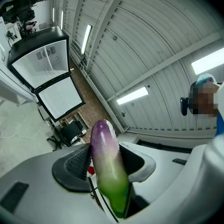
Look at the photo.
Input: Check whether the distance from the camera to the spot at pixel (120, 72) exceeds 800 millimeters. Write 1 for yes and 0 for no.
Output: 1
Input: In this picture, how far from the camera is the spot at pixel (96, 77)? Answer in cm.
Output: 300.1 centimeters
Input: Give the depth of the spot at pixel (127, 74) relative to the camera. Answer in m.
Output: 1.867 meters
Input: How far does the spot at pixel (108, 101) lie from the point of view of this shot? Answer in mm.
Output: 3173 millimeters
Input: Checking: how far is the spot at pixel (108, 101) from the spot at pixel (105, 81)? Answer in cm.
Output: 95.2 centimeters
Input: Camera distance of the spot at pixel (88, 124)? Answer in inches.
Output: 114.1 inches
